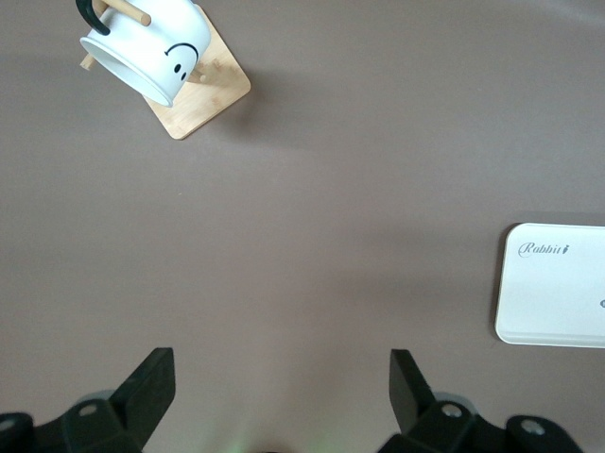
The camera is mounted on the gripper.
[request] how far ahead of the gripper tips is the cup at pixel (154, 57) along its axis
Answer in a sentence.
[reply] Ignoring sideways offset, the cup at pixel (154, 57) is ahead of the fingertips along the gripper's axis by 7 in.
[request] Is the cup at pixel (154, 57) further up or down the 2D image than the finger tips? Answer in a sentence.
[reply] In the 2D image, the cup at pixel (154, 57) appears further up.
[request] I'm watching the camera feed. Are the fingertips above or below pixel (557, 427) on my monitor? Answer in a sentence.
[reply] The fingertips appear above pixel (557, 427) in the picture.
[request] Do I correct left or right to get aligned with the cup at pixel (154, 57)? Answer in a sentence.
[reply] The side of the gripper that the cup at pixel (154, 57) is on is the left.
